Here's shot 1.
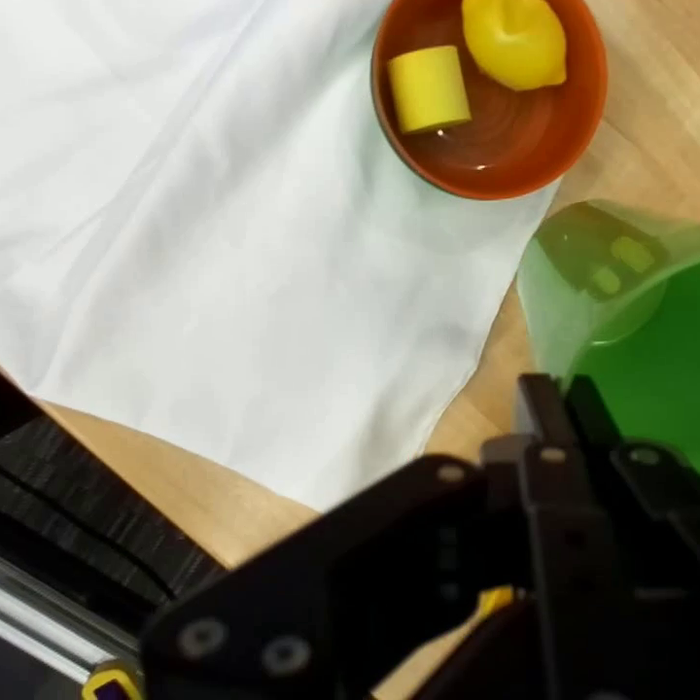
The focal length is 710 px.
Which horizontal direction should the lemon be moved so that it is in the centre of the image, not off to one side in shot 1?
left
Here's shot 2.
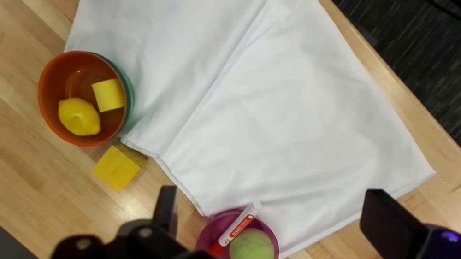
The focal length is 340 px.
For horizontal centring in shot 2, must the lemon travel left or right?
right
